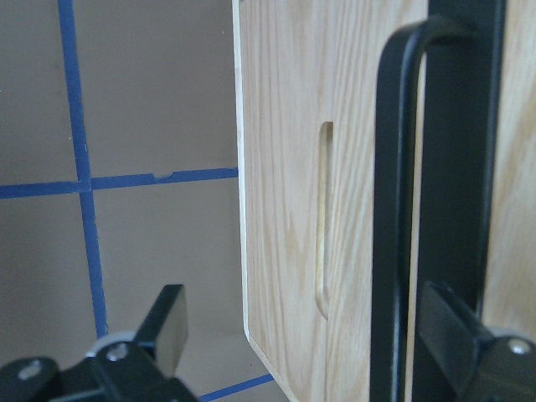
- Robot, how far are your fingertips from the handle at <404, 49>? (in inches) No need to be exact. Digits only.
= 4
